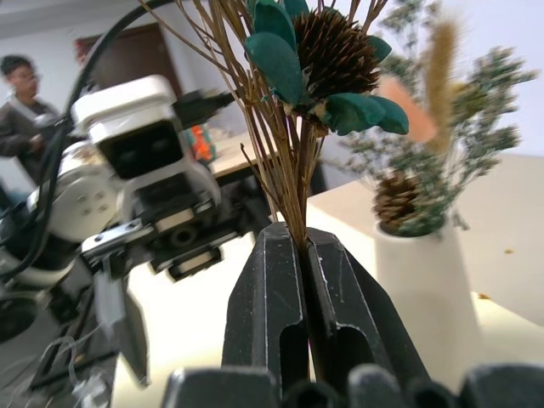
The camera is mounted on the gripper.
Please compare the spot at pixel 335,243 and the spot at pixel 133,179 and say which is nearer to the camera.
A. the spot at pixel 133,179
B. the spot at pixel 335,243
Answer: B
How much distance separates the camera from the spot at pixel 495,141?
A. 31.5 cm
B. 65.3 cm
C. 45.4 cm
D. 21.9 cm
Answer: D
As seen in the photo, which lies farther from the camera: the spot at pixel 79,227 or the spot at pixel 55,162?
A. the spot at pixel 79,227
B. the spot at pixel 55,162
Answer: A
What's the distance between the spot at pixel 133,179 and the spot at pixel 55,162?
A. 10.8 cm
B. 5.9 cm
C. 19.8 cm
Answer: B
